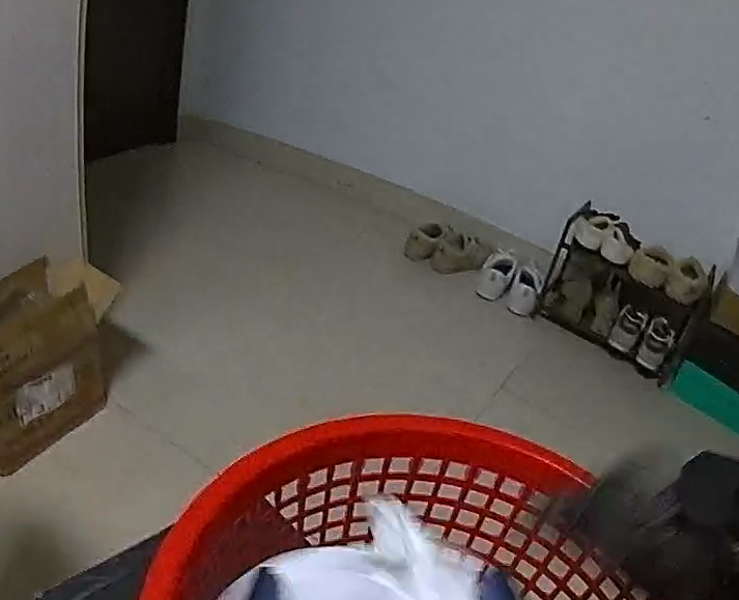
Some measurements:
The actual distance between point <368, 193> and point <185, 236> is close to 0.7 m.
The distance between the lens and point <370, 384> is 1.3 m.
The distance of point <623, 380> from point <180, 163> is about 1.6 m.
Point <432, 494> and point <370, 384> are 1.1 m apart.
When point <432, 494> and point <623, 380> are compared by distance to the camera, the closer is point <432, 494>.
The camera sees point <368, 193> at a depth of 2.1 m.
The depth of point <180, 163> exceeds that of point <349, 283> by 0.5 m.
